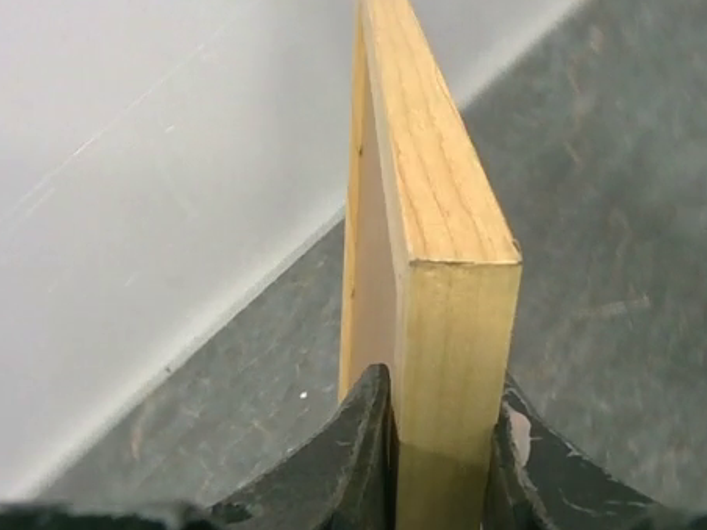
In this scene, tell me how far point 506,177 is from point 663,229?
0.585 feet

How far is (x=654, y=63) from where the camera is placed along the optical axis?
683 millimetres

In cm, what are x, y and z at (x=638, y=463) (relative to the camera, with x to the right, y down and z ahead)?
(21.9, 15.3, 48.9)

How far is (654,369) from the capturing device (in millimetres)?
520

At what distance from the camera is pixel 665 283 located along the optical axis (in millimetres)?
553

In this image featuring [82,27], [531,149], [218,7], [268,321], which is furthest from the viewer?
[268,321]

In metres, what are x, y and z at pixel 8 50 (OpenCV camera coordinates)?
(-0.268, -0.168, 0.579)

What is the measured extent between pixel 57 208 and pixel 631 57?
1.950 ft

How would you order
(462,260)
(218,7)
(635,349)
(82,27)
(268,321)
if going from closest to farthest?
(462,260)
(635,349)
(82,27)
(218,7)
(268,321)

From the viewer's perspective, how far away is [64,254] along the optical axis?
27.24 inches

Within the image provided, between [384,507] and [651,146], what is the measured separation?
0.65 metres

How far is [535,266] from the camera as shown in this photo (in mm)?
625

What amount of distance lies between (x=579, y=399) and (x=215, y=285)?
435 mm

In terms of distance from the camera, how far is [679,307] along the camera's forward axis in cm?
53.7

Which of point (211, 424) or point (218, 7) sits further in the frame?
point (211, 424)

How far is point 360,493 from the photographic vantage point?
0.260 feet

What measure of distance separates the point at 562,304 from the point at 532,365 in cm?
6.3

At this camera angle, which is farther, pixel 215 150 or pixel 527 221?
pixel 215 150

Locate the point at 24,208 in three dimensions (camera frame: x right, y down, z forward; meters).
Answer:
(-0.291, -0.049, 0.651)

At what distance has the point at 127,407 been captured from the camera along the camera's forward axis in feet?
2.58

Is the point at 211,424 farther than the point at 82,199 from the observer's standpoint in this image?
Yes

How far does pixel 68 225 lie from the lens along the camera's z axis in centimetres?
67.8

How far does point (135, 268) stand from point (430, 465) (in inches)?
27.06
